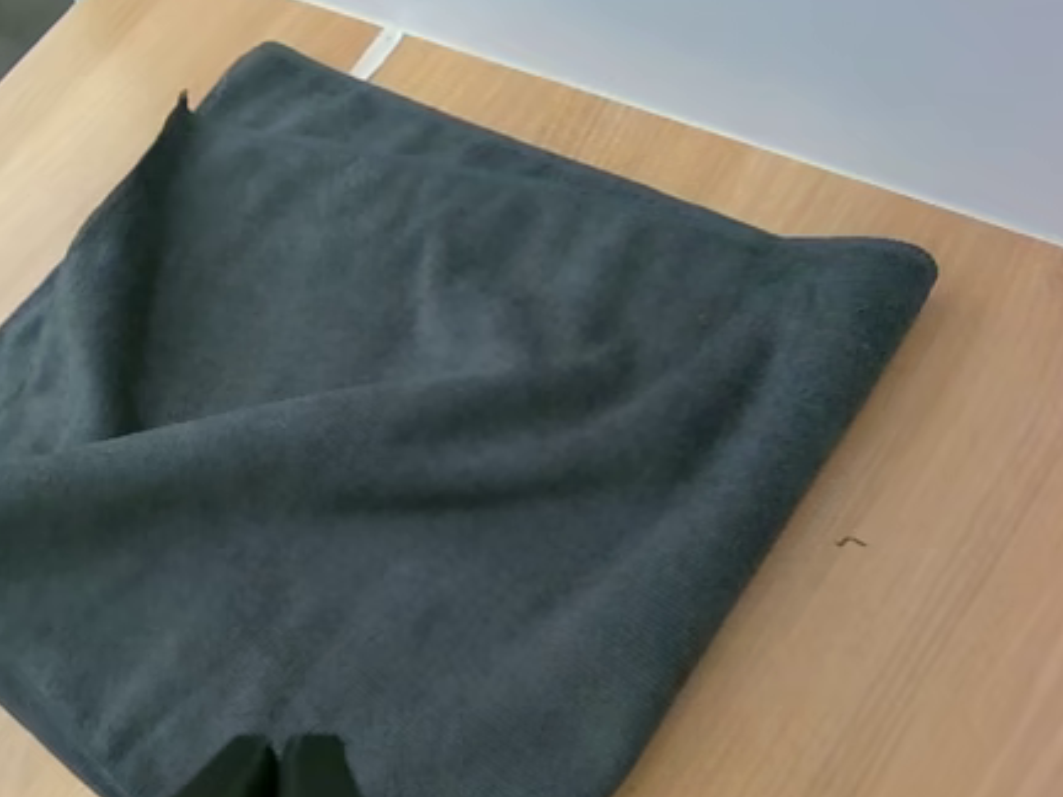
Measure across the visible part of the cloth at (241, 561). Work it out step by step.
Real span ~ 33.7 cm
Edge pixels: (97, 790), (508, 141)
Span in pixels = sqrt((508 - 97)**2 + (790 - 141)**2) = 768 px
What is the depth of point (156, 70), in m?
0.536
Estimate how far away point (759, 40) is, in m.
0.367
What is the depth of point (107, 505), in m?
0.393
